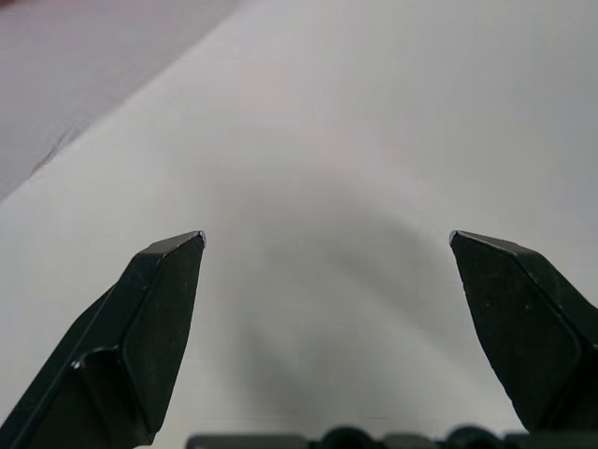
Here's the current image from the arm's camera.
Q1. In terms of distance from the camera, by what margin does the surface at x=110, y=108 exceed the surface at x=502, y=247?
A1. 201mm

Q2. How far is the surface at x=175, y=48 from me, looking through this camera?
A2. 293mm

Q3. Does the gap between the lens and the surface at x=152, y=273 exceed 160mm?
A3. no

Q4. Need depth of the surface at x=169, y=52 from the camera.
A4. 292mm

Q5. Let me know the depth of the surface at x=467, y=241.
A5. 93mm

